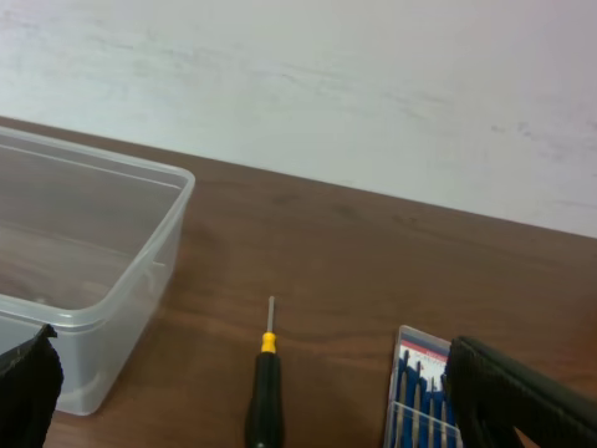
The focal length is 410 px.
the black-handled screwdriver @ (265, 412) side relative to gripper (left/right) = right
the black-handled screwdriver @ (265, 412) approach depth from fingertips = 11.7 cm
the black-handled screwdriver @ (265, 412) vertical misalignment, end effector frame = down: 15.2 cm
